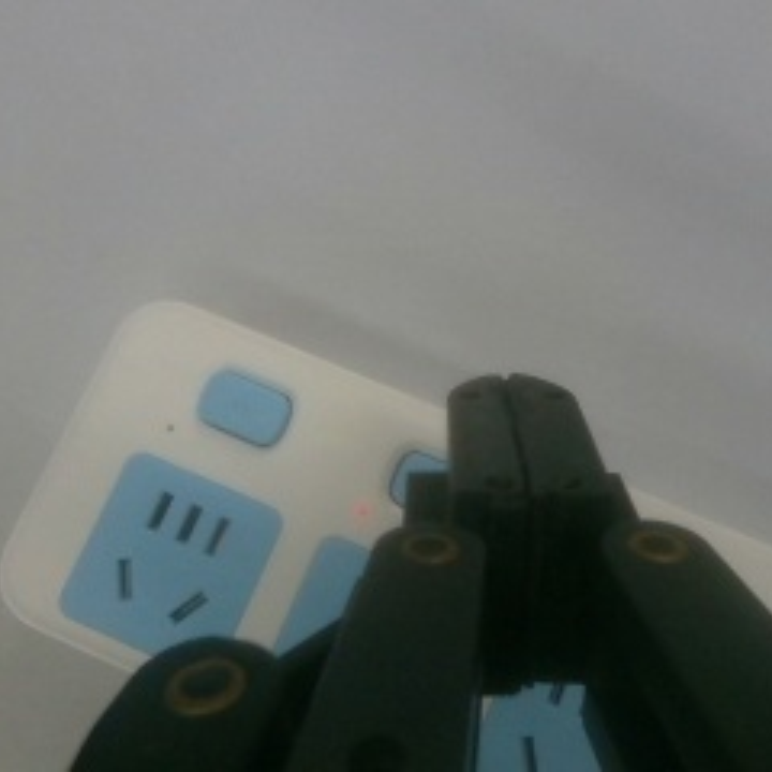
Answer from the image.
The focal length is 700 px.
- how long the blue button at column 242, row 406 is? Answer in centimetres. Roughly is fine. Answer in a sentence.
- It comes to about 2 cm.
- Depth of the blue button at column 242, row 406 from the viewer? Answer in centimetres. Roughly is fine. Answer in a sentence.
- The depth is 14 cm.
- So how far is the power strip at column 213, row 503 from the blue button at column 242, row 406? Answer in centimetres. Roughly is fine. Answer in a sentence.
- I'd say 2 cm.
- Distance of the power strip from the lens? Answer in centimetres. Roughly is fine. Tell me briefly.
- Roughly 14 cm from the viewpoint.
